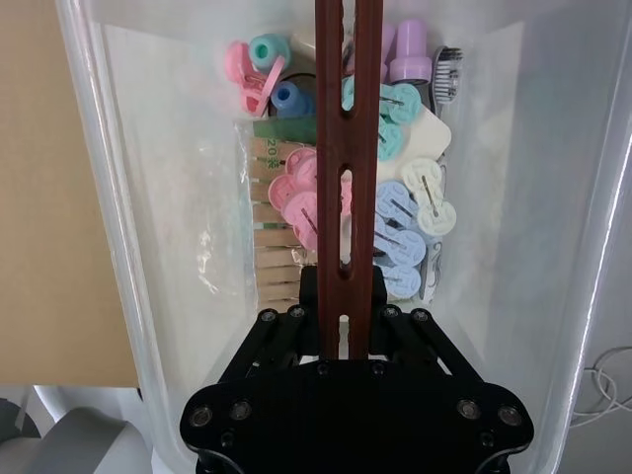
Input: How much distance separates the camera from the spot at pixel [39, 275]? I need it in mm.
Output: 411 mm
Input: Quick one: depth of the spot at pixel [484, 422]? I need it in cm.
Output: 10.5 cm
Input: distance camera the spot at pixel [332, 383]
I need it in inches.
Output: 4.6 in
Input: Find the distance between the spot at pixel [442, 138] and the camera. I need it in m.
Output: 0.267 m
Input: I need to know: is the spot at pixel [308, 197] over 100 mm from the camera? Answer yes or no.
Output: Yes
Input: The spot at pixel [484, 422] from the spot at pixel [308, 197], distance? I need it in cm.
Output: 17.7 cm
